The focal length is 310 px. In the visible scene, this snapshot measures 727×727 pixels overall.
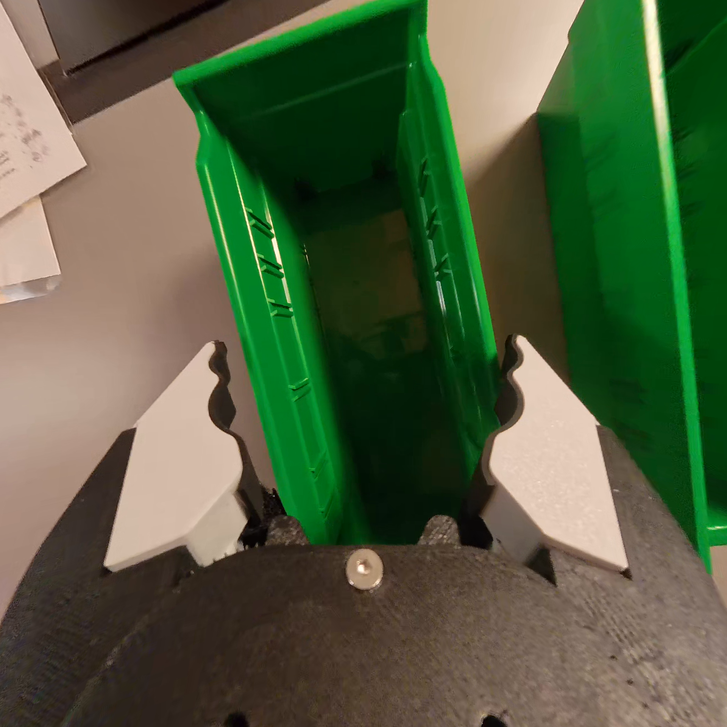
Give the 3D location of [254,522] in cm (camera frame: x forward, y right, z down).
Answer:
(7.6, -2.7, 4.0)

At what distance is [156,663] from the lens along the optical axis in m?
0.041

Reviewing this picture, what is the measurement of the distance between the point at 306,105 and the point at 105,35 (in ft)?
0.719

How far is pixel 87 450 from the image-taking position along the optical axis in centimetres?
26.7

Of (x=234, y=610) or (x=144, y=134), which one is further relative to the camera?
(x=144, y=134)

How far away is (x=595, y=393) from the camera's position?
0.185 meters

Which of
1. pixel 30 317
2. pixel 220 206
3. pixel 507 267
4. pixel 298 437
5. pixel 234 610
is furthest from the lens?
pixel 30 317

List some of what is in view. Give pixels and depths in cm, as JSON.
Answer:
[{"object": "beige table", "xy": [98, 334], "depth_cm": 25.4}, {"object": "long green bin", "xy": [354, 244], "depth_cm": 21.8}]

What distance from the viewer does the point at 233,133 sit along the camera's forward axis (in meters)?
0.154

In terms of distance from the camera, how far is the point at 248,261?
0.145 metres

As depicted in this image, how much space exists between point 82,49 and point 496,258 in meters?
0.346

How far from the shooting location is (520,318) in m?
0.218

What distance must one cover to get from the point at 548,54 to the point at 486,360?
223 mm

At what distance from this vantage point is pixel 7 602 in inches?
11.63

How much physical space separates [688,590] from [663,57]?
27.9 centimetres

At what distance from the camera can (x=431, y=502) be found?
23.2 cm

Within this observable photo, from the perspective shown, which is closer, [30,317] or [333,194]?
[333,194]

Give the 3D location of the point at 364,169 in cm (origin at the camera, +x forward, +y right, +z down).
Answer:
(20.2, 0.1, -12.8)
